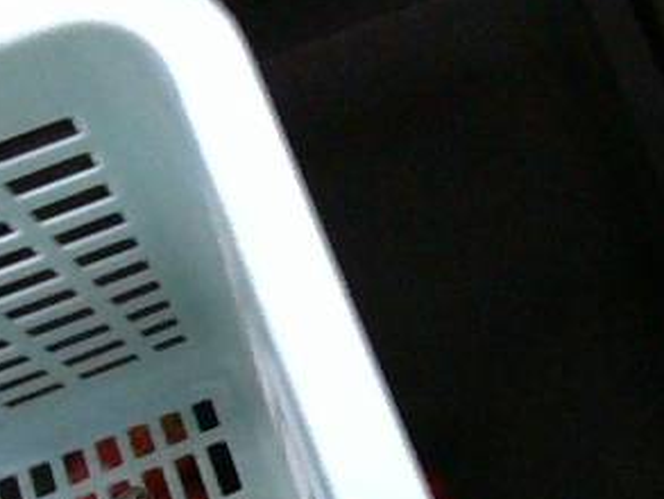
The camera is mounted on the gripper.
1. the surface at <107, 298> vs the surface at <381, 5>, which is further away
The surface at <381, 5>.
2. From the camera's point of view, is the surface at <286, 214> more than 12 in away?
No.
3. Range to the surface at <48, 497>?
About 14.0 in.
4. Determine the distance from the surface at <390, 416> to the surface at <660, 125>.
About 15.9 in.
5. How far does the camera sit from the surface at <660, 125>?
About 19.9 in.
